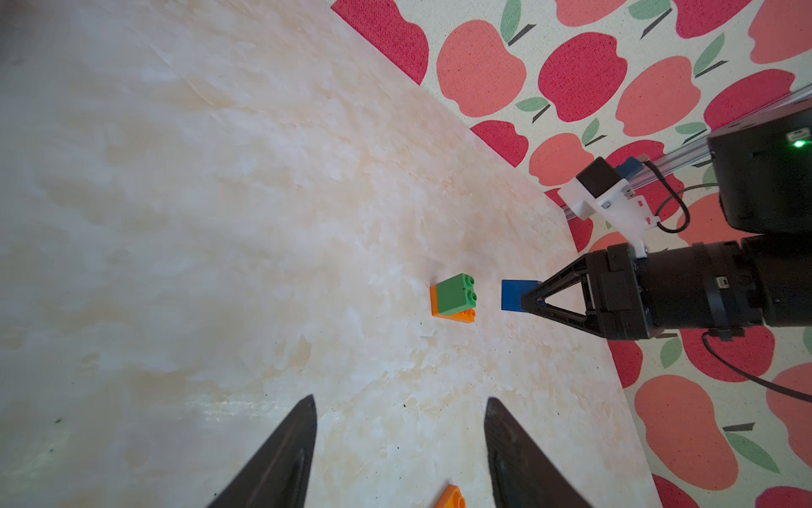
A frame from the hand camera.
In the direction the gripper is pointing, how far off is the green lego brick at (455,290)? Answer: Approximately 18.3cm
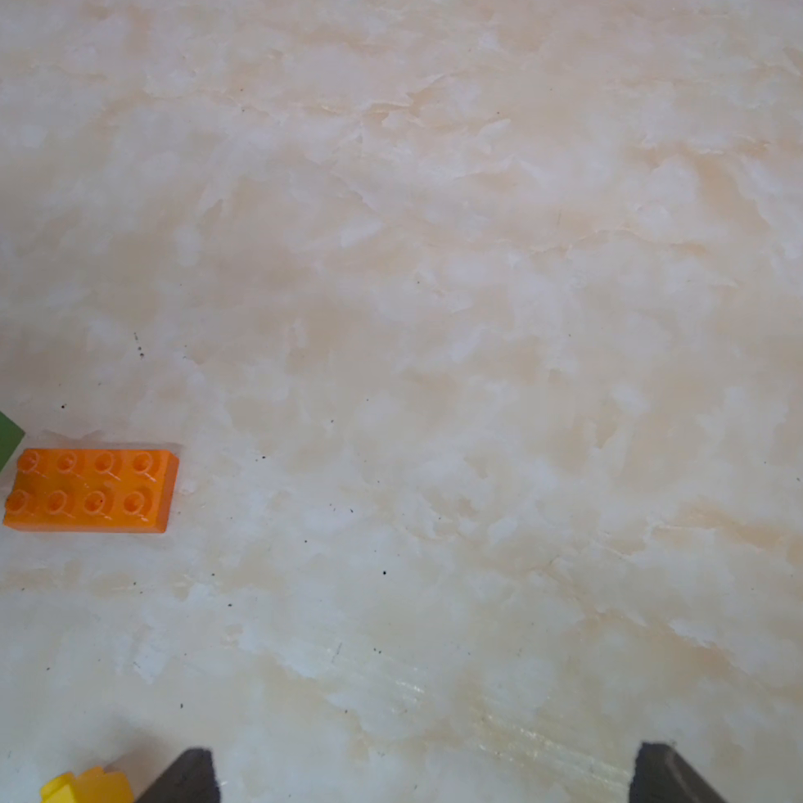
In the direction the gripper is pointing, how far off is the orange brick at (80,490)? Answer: Approximately 13.6cm
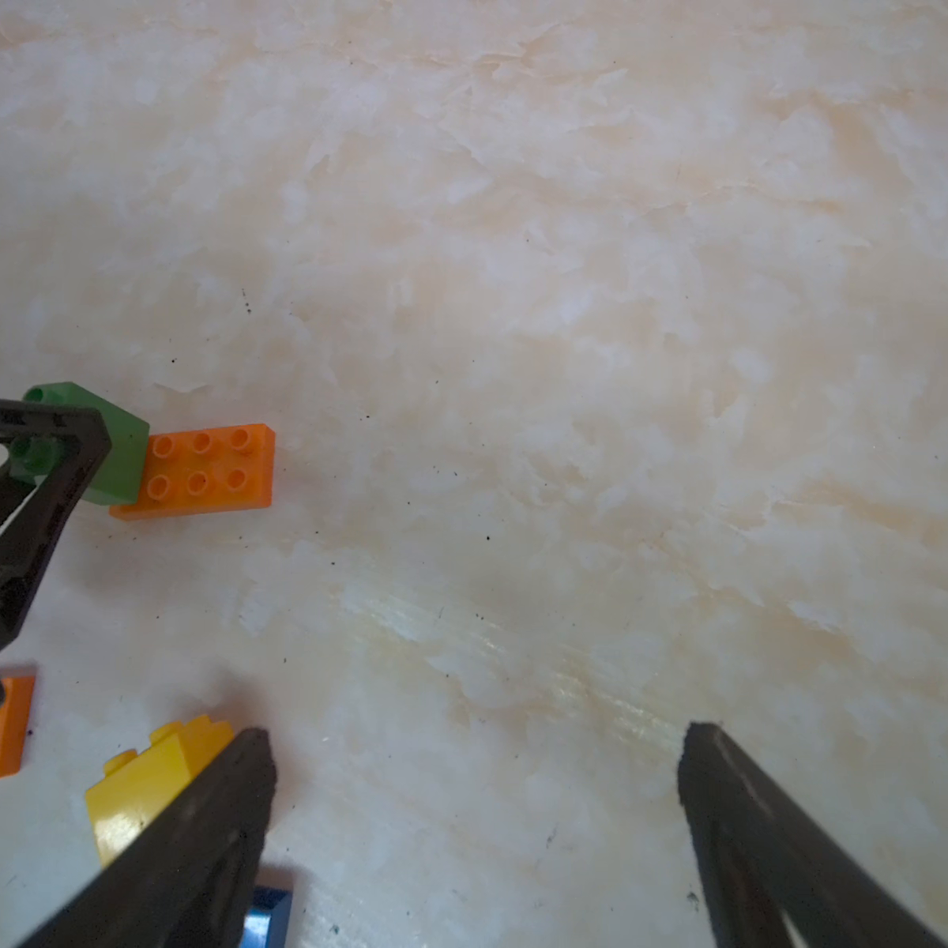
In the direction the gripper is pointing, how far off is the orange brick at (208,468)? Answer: Approximately 12.7cm
